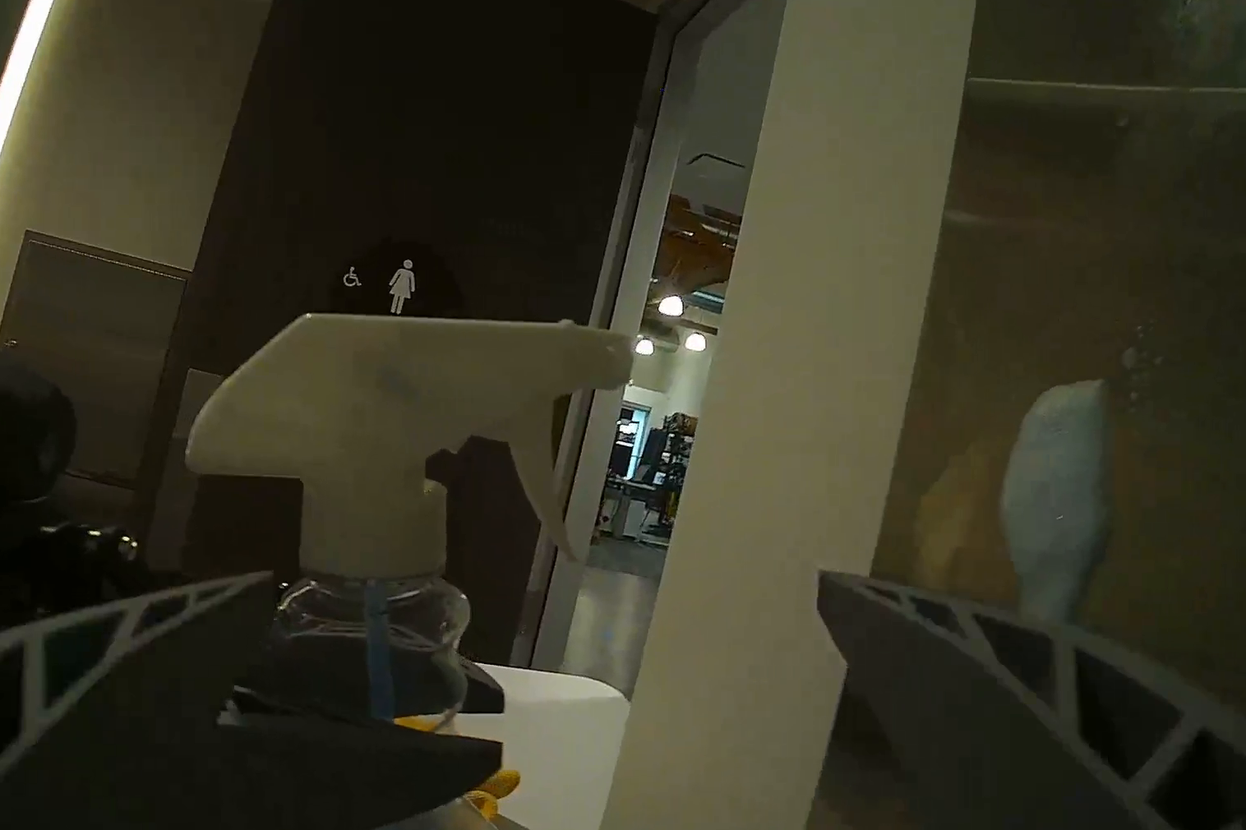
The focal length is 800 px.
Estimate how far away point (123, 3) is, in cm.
185.1
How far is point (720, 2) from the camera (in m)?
1.84
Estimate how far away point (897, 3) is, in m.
0.44
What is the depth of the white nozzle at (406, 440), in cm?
17.8
